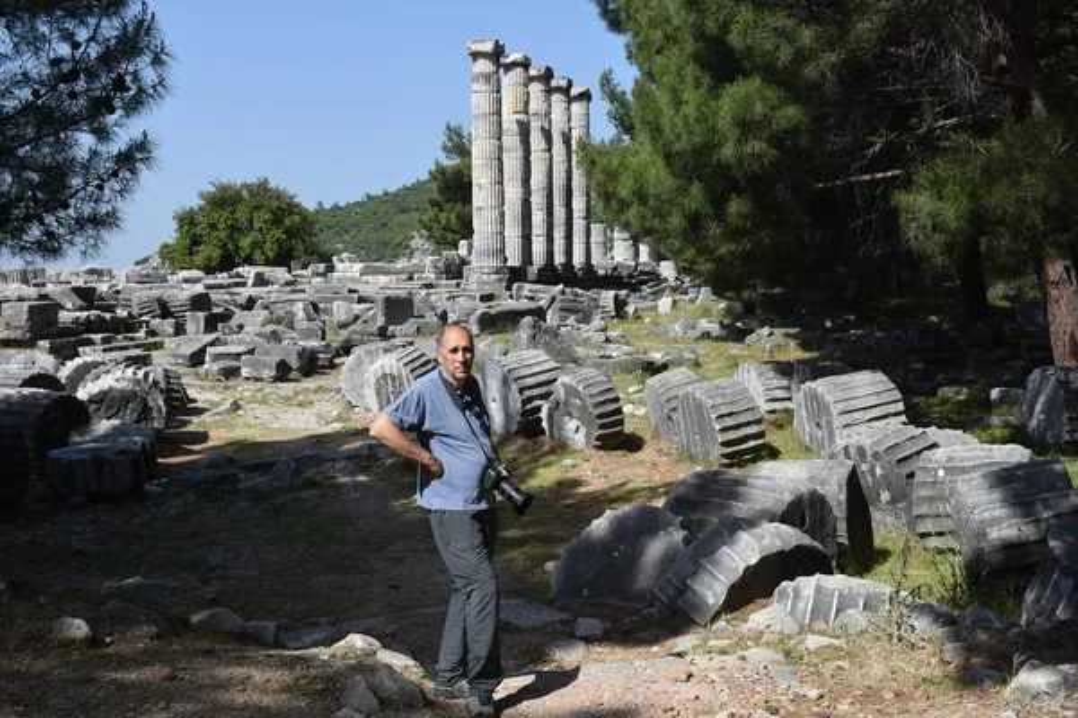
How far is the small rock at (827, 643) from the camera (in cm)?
508.2
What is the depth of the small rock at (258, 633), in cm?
571.5
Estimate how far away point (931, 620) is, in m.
5.14
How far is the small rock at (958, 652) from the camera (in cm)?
479.7
